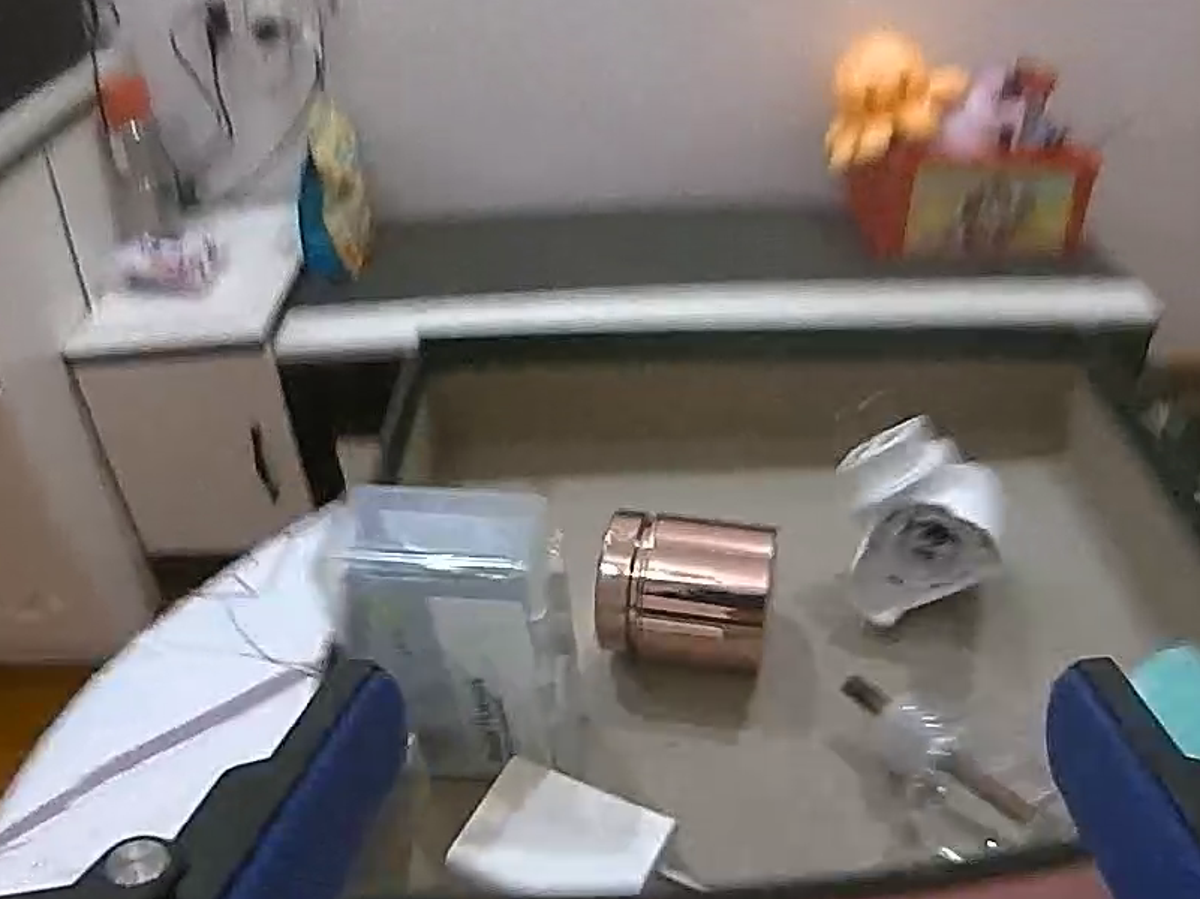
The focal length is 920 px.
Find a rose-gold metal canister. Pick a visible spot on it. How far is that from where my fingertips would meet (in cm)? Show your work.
Where the fingertips would meet: at (717, 661), depth ≈ 13.1 cm
Rose-gold metal canister: at (683, 592), depth ≈ 26.1 cm
Forward = object depth - fingertip depth = 26.1 - 13.1 = 13.0 cm
Right of the fingertips ≈ -1.0 cm
Down from the fingertips ≈ 1.4 cm
Total distance = √(forward² + right² + down²) = √(13.0² + (-1.0)² + 1.4²) = 13.1 cm
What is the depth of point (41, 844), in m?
0.203
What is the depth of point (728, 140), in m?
1.312
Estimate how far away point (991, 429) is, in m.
0.378
